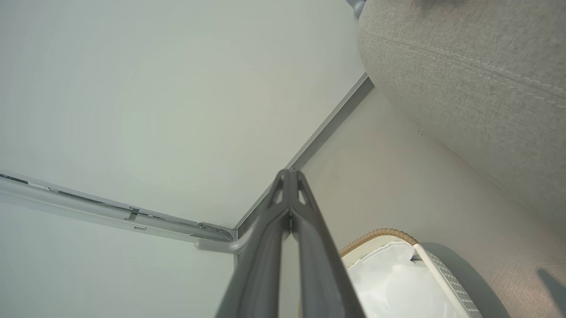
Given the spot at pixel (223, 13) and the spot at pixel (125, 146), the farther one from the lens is the spot at pixel (125, 146).
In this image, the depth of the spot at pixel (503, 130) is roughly 0.16 m.
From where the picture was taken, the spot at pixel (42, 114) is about 0.52 m away.
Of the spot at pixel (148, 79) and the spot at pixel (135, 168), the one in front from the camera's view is the spot at pixel (148, 79).
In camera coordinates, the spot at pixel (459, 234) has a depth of 0.37 m.
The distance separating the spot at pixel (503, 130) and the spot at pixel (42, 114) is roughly 0.86 m.
